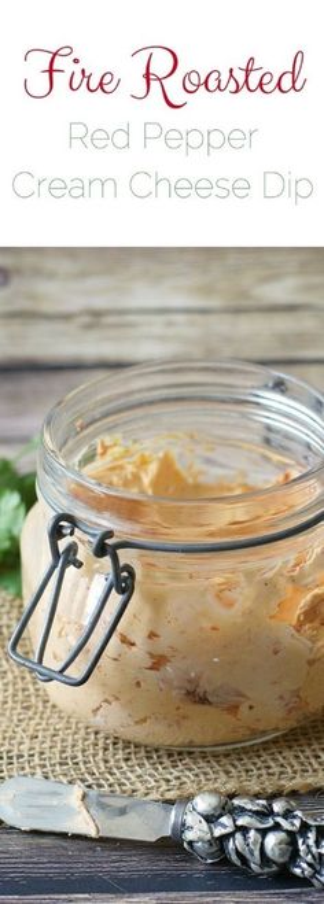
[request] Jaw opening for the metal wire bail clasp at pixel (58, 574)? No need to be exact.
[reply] 3 cm
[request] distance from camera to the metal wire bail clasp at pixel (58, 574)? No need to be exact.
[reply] 69 cm
